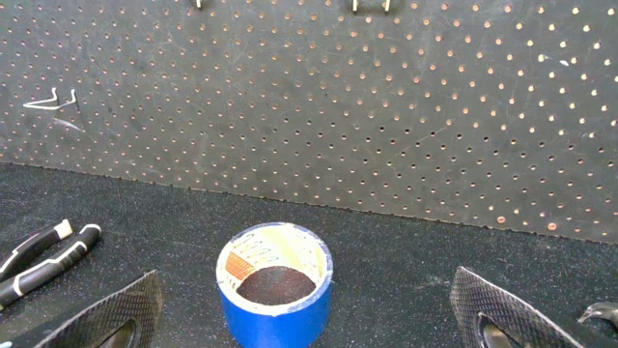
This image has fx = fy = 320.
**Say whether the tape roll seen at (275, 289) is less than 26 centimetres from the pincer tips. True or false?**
True.

